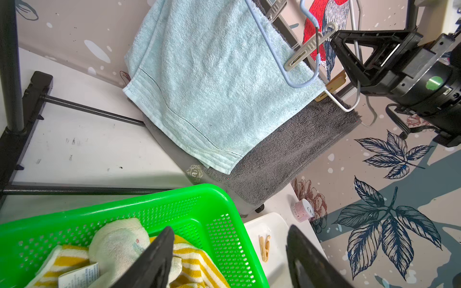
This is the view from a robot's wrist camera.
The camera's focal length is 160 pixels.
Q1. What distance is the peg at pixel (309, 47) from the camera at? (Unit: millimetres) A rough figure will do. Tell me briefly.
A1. The depth is 230 millimeters.

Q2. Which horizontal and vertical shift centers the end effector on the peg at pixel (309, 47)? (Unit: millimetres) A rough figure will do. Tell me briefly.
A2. The offset is 113 millimeters to the right and 95 millimeters up.

